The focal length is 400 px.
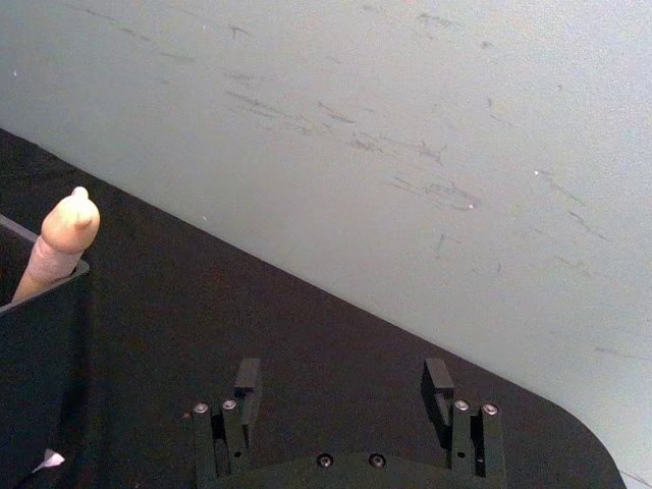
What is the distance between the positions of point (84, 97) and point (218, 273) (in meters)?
0.27

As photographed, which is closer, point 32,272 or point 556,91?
point 32,272

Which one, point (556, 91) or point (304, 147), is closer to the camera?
point (556, 91)

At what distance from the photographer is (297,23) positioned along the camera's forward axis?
1.224ft

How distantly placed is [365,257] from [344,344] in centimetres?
9.9

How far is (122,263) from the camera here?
1.264 feet

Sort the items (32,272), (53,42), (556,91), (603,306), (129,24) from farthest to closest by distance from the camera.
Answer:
(53,42) → (129,24) → (603,306) → (556,91) → (32,272)

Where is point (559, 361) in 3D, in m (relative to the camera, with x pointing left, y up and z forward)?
(-0.247, -0.122, 0.416)

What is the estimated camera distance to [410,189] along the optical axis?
1.306ft

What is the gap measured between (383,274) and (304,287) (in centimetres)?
8.8

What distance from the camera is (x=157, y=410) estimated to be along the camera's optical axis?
28.4cm

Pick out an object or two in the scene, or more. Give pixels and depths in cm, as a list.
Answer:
- holder (41, 347): 16.4 cm
- spoon (61, 241): 14.4 cm

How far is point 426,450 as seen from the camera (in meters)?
0.33

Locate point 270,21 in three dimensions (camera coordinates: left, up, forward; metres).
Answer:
(0.051, 0.213, 0.379)

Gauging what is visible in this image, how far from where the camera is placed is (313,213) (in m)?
0.44

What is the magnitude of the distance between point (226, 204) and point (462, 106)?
270mm

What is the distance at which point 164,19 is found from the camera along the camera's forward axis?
40.9cm

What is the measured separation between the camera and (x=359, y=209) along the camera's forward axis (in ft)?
1.38
